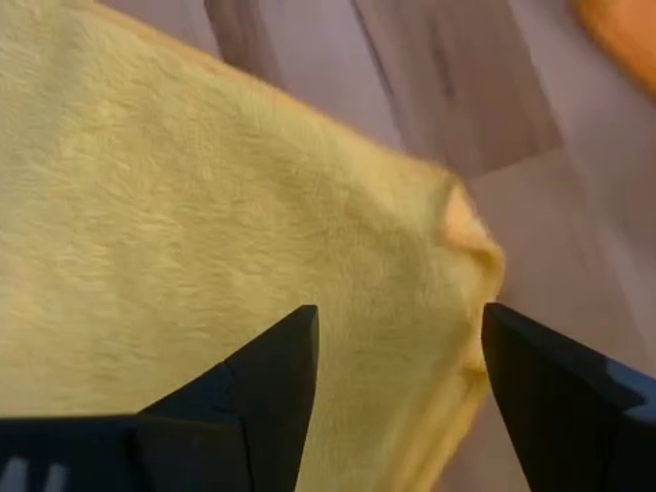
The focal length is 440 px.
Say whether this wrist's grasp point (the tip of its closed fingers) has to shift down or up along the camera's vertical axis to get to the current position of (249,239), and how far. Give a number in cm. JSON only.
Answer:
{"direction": "up", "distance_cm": 2.1}

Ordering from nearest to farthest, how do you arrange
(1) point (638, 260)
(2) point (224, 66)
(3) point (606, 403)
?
(3) point (606, 403) < (1) point (638, 260) < (2) point (224, 66)

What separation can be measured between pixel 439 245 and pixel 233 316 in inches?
2.57

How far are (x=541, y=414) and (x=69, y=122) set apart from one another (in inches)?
6.29

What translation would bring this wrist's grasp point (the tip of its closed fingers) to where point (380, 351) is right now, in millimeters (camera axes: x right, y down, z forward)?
(-4, 12, 19)

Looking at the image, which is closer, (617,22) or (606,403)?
(606,403)

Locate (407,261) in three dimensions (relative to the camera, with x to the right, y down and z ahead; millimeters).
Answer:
(23, 5, 126)

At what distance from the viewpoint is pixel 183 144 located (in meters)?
0.143

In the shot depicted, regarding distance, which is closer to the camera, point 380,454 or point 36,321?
point 380,454

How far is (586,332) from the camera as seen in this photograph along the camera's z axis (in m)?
0.117

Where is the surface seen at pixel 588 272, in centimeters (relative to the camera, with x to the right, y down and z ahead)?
(7.3, 0.7, 11.8)

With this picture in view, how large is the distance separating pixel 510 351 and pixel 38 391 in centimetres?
14.5

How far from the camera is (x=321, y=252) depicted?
0.133 metres

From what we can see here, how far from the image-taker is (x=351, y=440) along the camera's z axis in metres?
0.128

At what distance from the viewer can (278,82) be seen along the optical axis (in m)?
0.138

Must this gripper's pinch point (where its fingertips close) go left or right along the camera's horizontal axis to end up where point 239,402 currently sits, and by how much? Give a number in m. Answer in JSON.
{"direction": "left", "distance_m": 0.031}

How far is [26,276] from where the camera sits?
15.0 centimetres

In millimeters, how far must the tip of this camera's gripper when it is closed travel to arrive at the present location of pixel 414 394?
29

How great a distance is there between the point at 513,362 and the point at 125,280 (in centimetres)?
11.7

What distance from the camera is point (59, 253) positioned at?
149 mm

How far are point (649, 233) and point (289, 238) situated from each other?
4.04 inches

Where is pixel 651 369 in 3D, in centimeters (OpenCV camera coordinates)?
(8.9, 3.4, 11.4)

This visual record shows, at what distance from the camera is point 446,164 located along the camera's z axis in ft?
0.416

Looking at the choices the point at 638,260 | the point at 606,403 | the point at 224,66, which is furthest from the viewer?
the point at 224,66

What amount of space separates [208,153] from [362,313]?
69 mm

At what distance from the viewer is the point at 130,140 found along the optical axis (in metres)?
0.146

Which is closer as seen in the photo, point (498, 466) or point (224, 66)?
point (498, 466)
